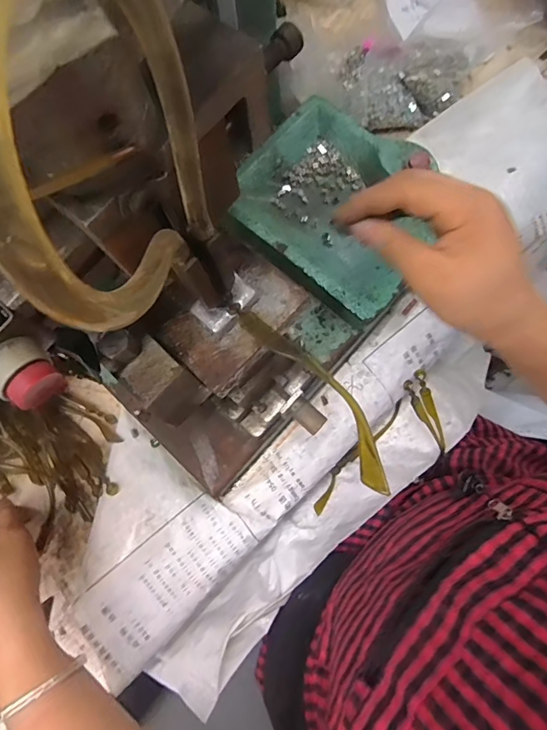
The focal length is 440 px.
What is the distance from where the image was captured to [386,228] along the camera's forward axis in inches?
10.47

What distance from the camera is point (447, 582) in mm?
269

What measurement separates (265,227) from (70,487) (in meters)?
0.314

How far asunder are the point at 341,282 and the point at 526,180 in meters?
0.296

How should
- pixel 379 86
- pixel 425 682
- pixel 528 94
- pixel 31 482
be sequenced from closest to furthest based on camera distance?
1. pixel 425 682
2. pixel 31 482
3. pixel 379 86
4. pixel 528 94

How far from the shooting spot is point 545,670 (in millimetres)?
207

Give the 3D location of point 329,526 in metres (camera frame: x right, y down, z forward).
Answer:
(0.061, 0.175, 0.488)

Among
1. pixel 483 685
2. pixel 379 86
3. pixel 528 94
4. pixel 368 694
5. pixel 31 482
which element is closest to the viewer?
pixel 483 685

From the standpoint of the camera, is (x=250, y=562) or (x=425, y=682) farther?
(x=250, y=562)

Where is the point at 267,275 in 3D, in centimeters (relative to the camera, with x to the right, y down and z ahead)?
(-0.3, -5.5, 26.4)

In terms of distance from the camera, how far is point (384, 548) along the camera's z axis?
0.360 meters

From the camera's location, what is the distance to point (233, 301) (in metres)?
0.254

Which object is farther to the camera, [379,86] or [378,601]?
[379,86]

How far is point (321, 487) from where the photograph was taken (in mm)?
529

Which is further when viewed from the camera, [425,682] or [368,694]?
[368,694]

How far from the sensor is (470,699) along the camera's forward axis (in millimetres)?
220

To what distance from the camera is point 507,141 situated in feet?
1.685

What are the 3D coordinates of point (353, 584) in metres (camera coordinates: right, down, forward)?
(0.064, 0.173, 0.356)

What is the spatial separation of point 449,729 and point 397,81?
1.906 feet

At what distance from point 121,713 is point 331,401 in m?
0.301

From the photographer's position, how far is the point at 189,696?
43.9cm

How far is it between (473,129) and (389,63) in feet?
0.428

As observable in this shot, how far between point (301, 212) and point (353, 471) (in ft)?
1.003
